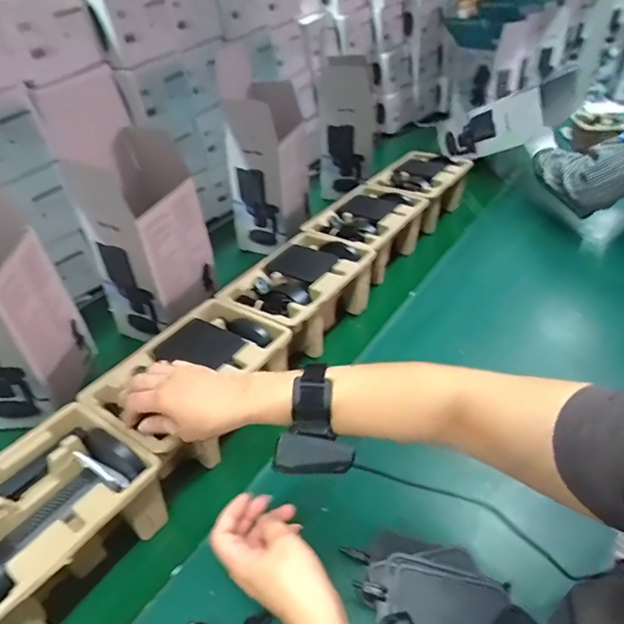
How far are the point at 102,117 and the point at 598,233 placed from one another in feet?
3.133

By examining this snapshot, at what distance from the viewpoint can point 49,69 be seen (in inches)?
28.22

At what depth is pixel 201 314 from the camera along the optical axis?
25.13 inches

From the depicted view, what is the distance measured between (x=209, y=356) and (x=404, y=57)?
1412 mm

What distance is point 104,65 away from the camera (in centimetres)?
77.6

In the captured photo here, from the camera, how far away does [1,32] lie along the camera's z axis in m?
0.628

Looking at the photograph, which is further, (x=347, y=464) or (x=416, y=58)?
(x=416, y=58)

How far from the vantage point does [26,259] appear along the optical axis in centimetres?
54.7

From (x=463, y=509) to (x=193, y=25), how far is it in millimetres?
983

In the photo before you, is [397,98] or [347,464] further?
[397,98]

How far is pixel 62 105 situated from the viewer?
73.5 cm

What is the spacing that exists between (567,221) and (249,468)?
2.702 ft

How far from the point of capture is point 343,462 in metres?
0.399

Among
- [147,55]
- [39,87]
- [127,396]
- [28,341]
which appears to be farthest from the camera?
[147,55]

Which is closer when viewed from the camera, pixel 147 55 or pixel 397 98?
pixel 147 55

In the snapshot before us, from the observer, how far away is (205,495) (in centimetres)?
53.8

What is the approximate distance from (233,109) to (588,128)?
0.892 meters

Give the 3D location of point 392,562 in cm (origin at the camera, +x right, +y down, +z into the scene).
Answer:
(7.6, 24.0, 43.0)

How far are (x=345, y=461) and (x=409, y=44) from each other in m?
1.538

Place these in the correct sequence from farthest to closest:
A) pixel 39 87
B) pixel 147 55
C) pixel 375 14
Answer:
pixel 375 14, pixel 147 55, pixel 39 87

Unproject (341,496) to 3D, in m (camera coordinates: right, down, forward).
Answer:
(0.033, 0.208, 0.505)

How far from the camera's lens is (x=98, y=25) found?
2.457ft

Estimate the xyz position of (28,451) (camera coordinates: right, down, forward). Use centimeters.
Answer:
(-29.2, 14.3, 45.5)
